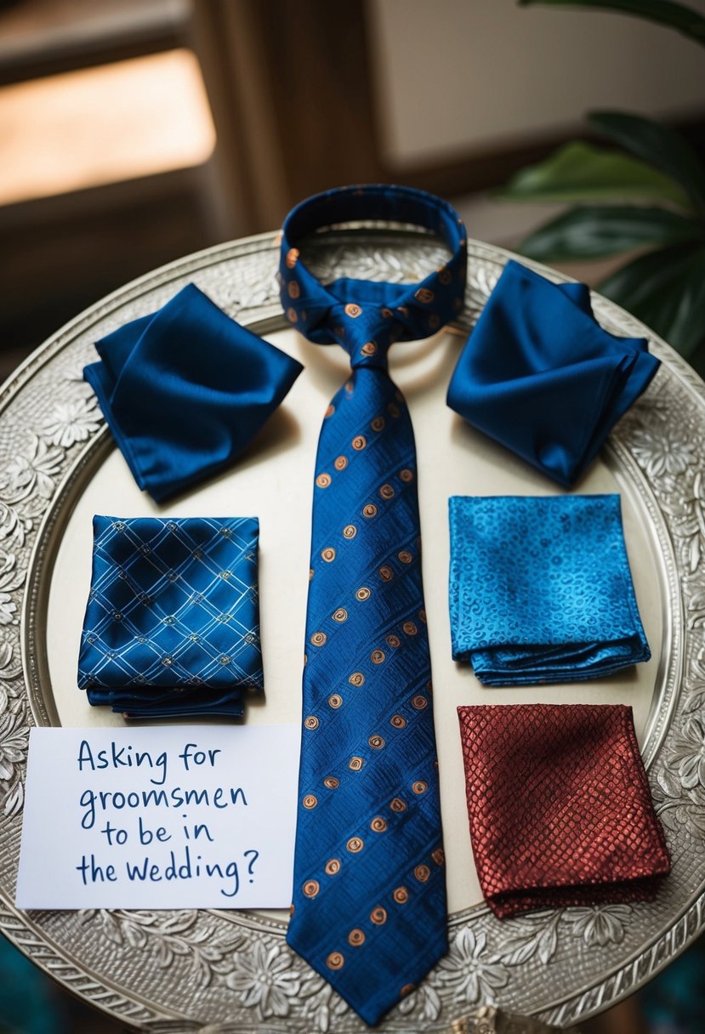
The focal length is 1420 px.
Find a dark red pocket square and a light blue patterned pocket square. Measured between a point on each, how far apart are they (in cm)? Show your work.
Dark red pocket square: at (560, 805), depth ~ 76.6 cm
Light blue patterned pocket square: at (542, 588), depth ~ 82.5 cm
Offset across the image ~ 11.4 cm
Depth offset = 82.5 - 76.6 = 5.9 cm
Straight-line distance = sqrt(offset across the image**2 + depth offset**2) = sqrt(11.4**2 + 5.9**2) = 12.8 cm
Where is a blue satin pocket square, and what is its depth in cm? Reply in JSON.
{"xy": [547, 372], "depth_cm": 85.5}
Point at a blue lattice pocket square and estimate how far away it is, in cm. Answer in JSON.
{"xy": [172, 616], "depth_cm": 80.1}
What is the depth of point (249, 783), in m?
0.774
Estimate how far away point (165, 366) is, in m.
0.864
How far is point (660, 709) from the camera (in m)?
0.793
